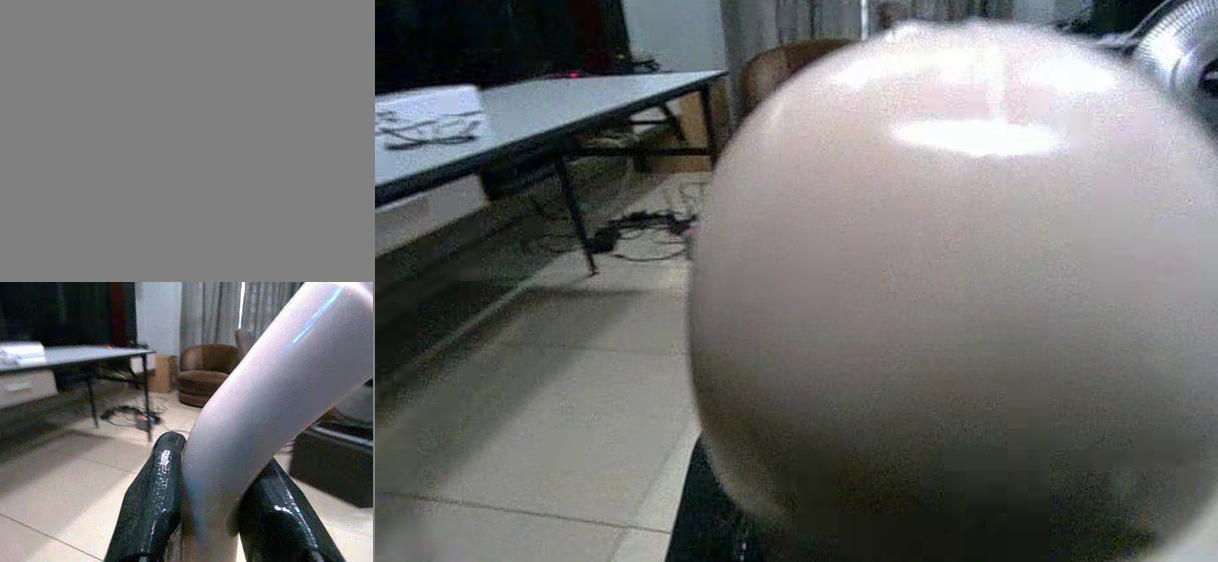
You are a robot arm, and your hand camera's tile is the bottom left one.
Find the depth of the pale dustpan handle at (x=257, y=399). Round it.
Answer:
About 6 cm.
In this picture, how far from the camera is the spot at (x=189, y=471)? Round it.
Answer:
About 7 cm.
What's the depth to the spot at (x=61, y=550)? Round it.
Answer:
About 87 cm.
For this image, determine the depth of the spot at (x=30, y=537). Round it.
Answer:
About 91 cm.
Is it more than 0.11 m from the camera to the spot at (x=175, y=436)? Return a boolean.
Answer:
False
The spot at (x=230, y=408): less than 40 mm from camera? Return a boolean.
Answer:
False
